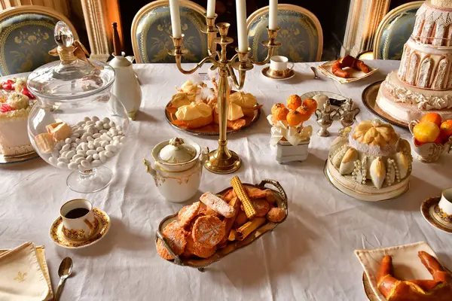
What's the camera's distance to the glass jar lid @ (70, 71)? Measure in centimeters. The glass jar lid @ (70, 71) sits about 134 centimetres away.
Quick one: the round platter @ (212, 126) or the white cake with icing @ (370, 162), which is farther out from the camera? Looks like the round platter.
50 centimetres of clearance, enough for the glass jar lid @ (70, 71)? Yep
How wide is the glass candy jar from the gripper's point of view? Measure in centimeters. 21 centimetres wide.
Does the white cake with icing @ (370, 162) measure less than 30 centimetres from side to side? Yep
